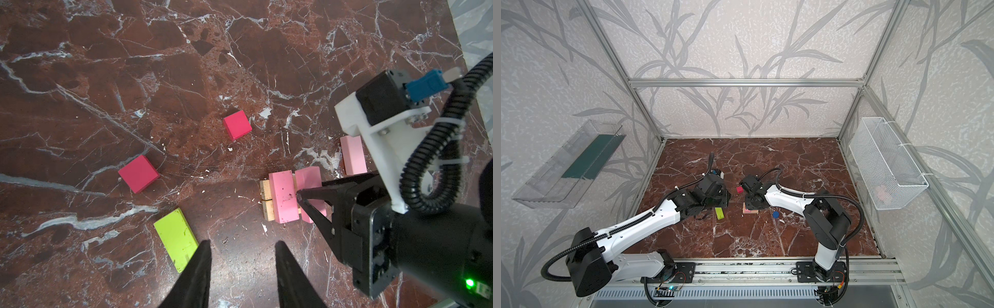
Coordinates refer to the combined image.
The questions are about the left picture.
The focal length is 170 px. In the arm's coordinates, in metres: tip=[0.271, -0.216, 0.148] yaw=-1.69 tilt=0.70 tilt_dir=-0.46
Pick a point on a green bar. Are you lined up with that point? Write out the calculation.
Green bar: at (176, 237)
Going straight down, the gripper lands at: (214, 216)
Gap right in the image: about -0.045 m
Gap up in the image: about -0.018 m
Image right, in the arm's axes = (cos(yaw), sin(yaw)) = (cos(-1.69), sin(-1.69)) = (-0.119, -0.993)
Image up, in the arm's axes = (-sin(yaw), cos(yaw)) = (0.993, -0.119)
Move = gap right * image right + gap up * image up = -0.045 * (-0.119, -0.993) + (-0.018) * (0.993, -0.119) = (-0.013, 0.047) m
Goal = tip + move = (0.271, -0.216) + (-0.013, 0.047) = (0.258, -0.169) m
Distance to move = sqrt((-0.013)^2 + 0.047^2) = 0.049 m
Lined up (within 0.02 m)? 0.049 >= 0.02, so no
